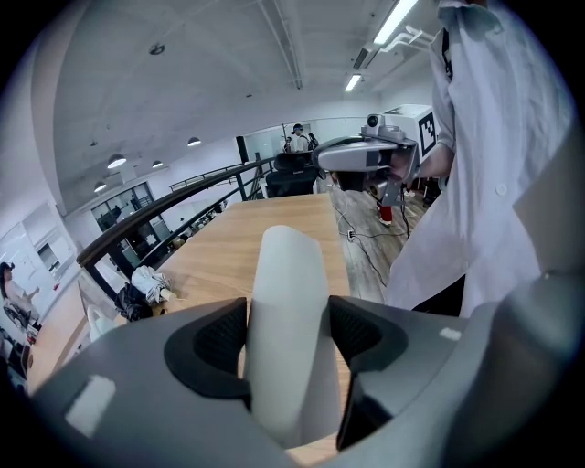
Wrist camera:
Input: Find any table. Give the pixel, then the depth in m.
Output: (229,248), 0.57 m
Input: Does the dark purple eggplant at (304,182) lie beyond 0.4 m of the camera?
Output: I can't see the dark purple eggplant here.
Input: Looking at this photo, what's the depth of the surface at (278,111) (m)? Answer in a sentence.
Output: In camera coordinates, the surface at (278,111) has a depth of 4.35 m.
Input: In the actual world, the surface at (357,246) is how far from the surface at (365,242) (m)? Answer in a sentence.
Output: The surface at (357,246) and the surface at (365,242) sit about 0.13 m from each other.
